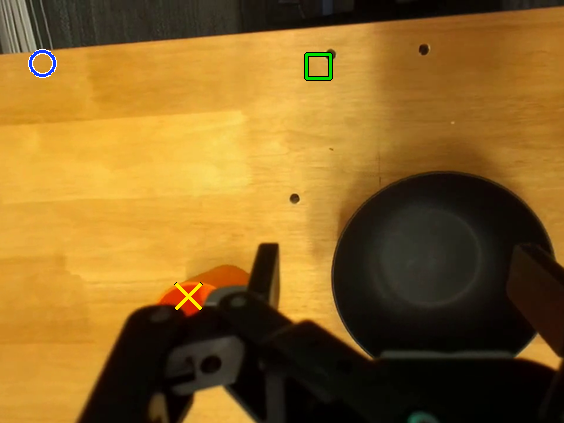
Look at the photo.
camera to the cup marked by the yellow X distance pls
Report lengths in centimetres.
Its depth is about 37.7cm.
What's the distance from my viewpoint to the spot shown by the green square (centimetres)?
Maybe 38.3cm.
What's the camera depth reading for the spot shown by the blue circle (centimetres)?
Close to 43.4cm.
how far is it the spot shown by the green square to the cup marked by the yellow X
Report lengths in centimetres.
That's roughly 23.2cm.
